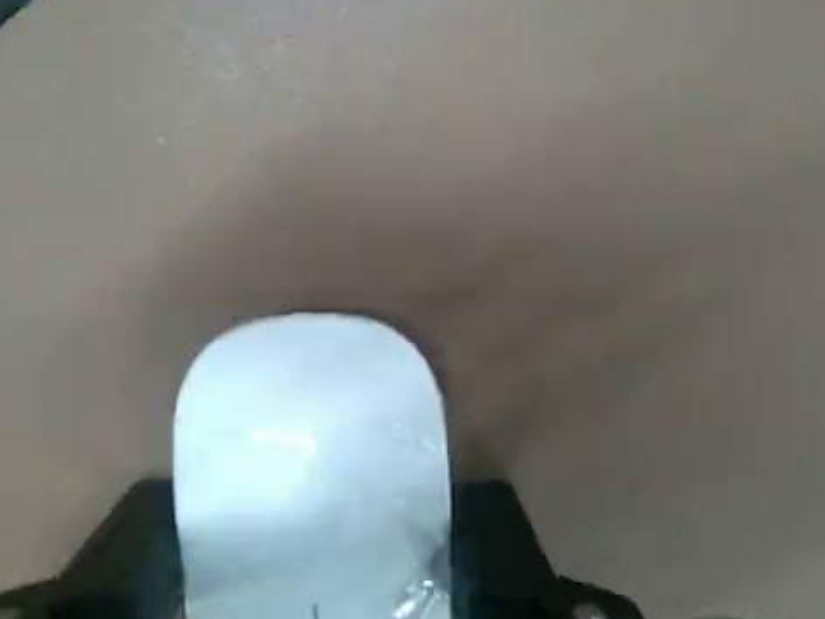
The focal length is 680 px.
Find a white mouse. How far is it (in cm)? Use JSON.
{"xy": [311, 453], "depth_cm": 13.0}
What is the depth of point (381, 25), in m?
0.137
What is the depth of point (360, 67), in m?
0.139
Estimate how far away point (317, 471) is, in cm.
13.0
